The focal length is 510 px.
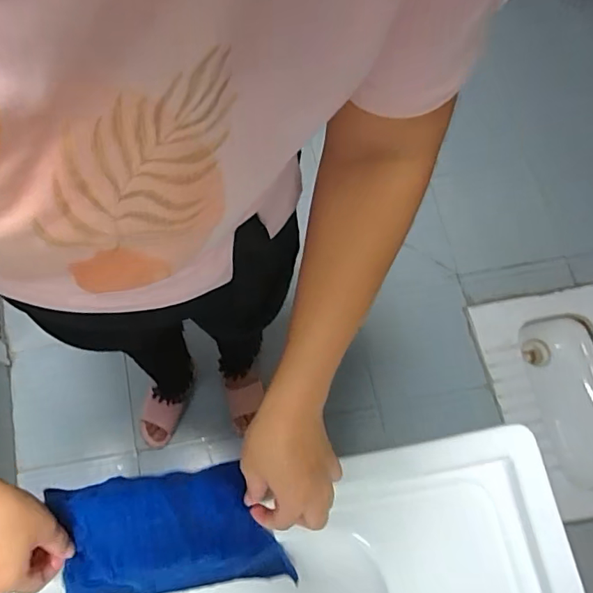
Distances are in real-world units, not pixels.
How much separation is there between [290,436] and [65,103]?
27.6cm

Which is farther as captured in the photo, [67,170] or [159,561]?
[159,561]

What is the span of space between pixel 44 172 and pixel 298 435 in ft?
0.86

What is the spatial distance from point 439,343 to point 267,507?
111.9 centimetres

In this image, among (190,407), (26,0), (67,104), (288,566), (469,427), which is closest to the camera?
(26,0)

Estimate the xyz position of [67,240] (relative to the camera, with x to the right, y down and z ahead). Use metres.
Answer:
(-0.102, -0.024, 0.216)

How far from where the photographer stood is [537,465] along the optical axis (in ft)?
1.64

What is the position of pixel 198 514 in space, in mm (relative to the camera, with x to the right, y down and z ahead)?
(-92, 199, 440)

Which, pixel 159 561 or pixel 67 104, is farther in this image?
pixel 159 561

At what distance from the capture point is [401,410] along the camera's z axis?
4.818ft

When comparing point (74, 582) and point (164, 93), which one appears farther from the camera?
point (74, 582)

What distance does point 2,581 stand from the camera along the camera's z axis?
33.8 centimetres

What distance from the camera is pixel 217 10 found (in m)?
0.17

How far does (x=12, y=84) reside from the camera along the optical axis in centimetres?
17.4

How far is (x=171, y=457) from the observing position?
3.875 feet

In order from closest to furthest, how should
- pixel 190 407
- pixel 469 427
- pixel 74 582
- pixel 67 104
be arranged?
pixel 67 104
pixel 74 582
pixel 190 407
pixel 469 427

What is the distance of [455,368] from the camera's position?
55.99 inches

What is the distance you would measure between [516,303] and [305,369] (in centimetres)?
124.7

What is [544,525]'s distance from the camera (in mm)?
487

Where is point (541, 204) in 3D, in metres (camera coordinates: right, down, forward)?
(0.677, -0.249, 1.563)

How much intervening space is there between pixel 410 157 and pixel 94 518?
1.276 ft

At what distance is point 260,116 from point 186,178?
0.128ft

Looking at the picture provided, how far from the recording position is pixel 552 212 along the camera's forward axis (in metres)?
1.57
